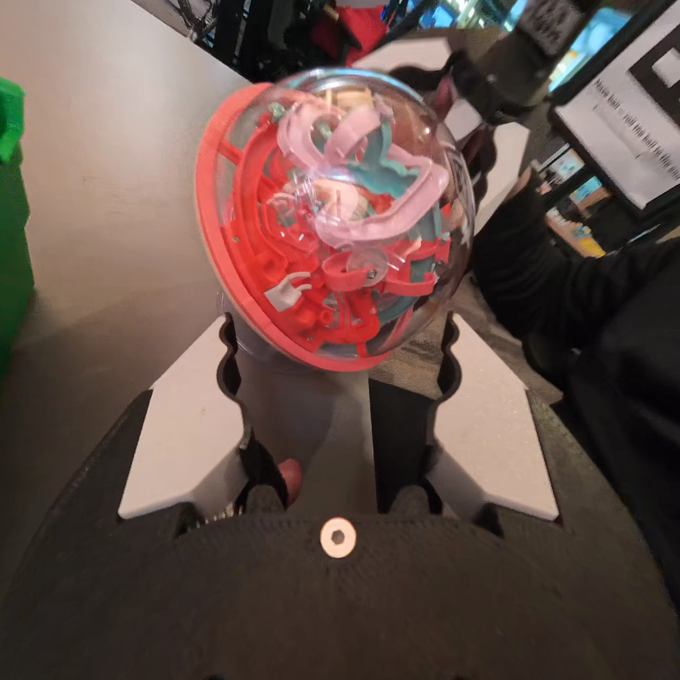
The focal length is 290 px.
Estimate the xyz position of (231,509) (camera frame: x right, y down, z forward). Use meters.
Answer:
(-0.029, 0.045, 0.075)

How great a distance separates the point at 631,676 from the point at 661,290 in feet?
1.236

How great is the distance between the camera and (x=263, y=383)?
0.207 metres

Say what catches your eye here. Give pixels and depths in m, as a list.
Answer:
- maze ball (331, 220): 0.112 m
- white sign board (625, 129): 0.423 m
- small metal bead (372, 273): 0.120 m

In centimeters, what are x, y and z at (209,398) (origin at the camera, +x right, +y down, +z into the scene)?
(-3.7, 1.7, 8.2)

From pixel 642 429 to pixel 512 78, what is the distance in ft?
0.999

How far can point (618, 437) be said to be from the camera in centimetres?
26.1

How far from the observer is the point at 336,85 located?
0.414ft

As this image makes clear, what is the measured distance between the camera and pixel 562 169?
8.030 feet

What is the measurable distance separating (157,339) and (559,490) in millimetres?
207

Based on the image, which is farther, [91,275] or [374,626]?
[91,275]

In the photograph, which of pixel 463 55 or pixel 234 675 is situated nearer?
pixel 234 675

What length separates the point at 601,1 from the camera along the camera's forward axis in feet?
0.564

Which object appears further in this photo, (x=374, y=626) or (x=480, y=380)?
(x=480, y=380)

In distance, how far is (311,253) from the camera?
0.117 metres

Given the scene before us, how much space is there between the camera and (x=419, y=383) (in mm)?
1408

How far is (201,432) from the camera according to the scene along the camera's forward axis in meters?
0.072

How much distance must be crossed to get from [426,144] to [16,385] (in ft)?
0.735
